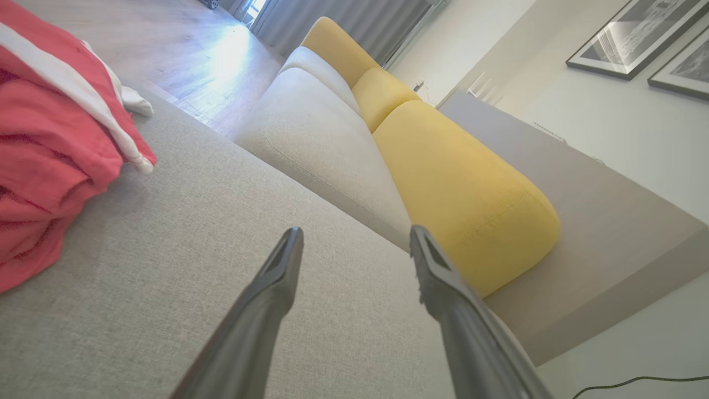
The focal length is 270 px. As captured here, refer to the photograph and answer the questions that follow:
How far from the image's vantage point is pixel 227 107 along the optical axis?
1.372 m

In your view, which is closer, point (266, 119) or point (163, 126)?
point (163, 126)

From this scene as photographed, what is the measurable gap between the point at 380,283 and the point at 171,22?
212.8cm

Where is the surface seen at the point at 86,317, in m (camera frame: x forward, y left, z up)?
(0.158, 0.165, -0.065)

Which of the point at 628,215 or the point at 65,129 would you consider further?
the point at 628,215

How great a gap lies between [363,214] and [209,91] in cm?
116.8

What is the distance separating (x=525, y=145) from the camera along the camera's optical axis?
1.156 m

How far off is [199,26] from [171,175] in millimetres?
2340

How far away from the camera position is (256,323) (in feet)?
0.222

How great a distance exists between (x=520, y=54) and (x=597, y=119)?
0.840 meters

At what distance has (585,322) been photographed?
0.778 metres

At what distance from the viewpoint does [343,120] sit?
1.128m

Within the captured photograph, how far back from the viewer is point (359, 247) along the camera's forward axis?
440mm

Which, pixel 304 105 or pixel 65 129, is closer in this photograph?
pixel 65 129

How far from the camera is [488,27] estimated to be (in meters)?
1.950

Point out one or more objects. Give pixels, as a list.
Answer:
- garment (49, 144)

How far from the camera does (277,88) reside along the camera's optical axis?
99.3 centimetres

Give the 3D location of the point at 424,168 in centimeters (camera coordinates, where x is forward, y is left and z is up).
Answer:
(107.8, -27.8, 17.1)
